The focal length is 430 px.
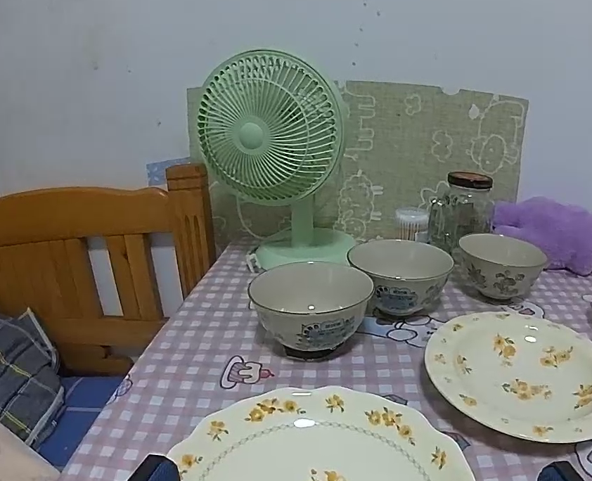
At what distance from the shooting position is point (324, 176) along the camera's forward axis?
1.829 feet

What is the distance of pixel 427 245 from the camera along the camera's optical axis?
1.755ft

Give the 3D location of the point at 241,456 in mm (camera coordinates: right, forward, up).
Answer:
(-44, 289, -156)

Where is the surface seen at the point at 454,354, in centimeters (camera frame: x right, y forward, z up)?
(14.8, 37.4, -10.4)

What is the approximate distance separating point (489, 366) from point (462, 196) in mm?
315

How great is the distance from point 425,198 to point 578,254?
0.284 metres

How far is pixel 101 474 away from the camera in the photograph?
28.8 centimetres

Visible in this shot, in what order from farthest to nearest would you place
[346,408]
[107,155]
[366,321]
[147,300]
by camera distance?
[147,300] → [107,155] → [366,321] → [346,408]

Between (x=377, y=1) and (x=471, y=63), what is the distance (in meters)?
0.187

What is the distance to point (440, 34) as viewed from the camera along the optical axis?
2.110ft

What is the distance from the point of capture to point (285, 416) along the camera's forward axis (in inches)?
12.54

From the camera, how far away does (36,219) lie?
0.845 m

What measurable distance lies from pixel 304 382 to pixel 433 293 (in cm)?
17.9

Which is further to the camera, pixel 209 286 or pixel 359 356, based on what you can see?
pixel 209 286

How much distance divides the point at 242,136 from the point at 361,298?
0.851 ft

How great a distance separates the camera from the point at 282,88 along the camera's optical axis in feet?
1.647

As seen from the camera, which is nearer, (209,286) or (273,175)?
(273,175)

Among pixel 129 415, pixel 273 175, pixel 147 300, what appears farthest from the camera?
pixel 147 300

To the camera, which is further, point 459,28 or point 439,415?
point 459,28

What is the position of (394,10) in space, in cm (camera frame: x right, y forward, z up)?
(14.6, 64.4, 39.5)

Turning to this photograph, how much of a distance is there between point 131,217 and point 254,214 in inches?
9.58

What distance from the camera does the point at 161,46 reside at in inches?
28.39

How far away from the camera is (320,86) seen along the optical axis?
503 mm
